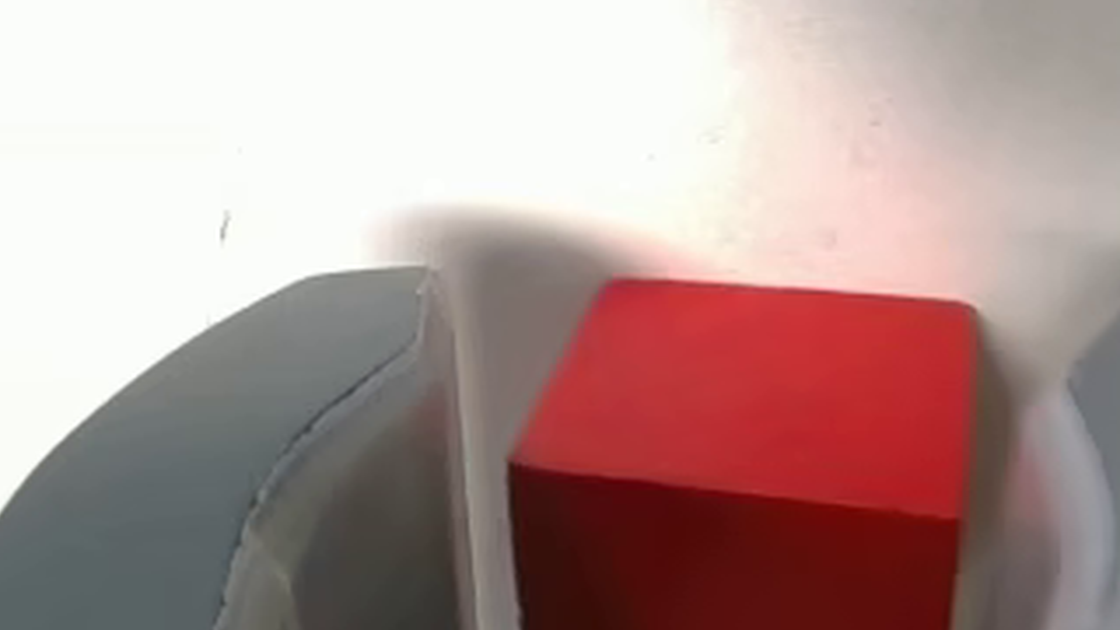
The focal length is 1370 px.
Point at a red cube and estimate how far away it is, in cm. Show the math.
Pixel: (736, 477)
Opposite edges: (514, 534), (958, 564)
Size in pixels = √((958 − 514)² + (564 − 534)²) = 445 px
True size ≈ 3.8 cm
Depth = focal length × true size ÷ size in pixels = 1370 × 3.8 ÷ 445 = 11.7 cm
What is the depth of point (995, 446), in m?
0.150
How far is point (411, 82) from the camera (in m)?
0.152
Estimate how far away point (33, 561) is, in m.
0.088
